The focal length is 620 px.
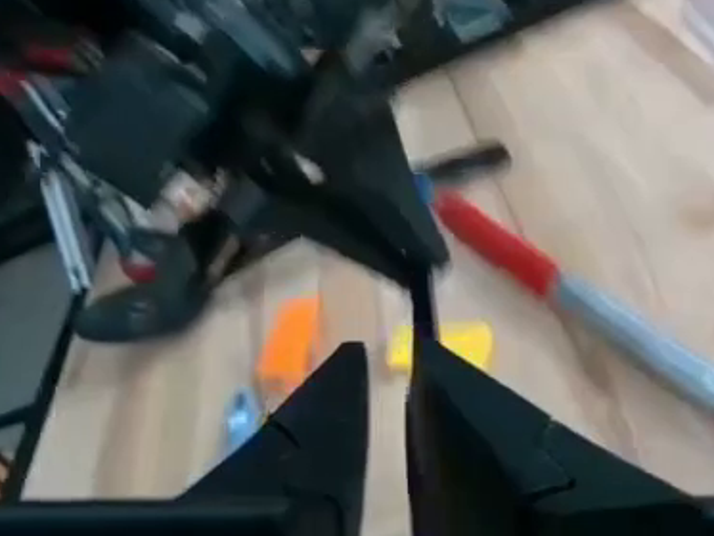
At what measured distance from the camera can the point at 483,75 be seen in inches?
21.48

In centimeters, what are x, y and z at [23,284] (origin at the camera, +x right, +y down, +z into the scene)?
(-35.1, 1.7, 65.0)

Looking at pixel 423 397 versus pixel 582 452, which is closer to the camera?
pixel 582 452

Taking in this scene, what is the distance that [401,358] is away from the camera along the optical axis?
14.29 inches

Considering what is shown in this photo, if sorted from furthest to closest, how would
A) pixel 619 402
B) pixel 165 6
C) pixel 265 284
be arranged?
pixel 265 284 → pixel 619 402 → pixel 165 6

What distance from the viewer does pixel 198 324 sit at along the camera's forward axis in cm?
47.2

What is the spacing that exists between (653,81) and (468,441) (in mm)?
450

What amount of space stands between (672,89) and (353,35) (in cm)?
31.0

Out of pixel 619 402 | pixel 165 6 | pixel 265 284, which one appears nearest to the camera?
pixel 165 6

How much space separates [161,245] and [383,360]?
0.246m

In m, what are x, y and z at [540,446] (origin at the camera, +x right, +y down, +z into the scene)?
(0.020, 0.019, 0.068)

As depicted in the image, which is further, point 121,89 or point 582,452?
point 121,89

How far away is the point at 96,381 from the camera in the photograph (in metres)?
0.476

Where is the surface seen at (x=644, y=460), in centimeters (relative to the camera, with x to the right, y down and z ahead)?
(12.6, 8.5, 27.5)

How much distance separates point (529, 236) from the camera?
0.394m

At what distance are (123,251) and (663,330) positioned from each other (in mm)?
414

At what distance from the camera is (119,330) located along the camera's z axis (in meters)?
0.467

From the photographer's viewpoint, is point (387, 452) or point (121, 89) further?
point (387, 452)

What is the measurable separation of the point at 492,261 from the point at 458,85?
0.226 meters

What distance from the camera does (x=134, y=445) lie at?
0.411 meters

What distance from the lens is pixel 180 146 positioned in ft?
0.656

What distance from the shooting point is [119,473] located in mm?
399

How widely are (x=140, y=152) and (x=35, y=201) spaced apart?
604mm
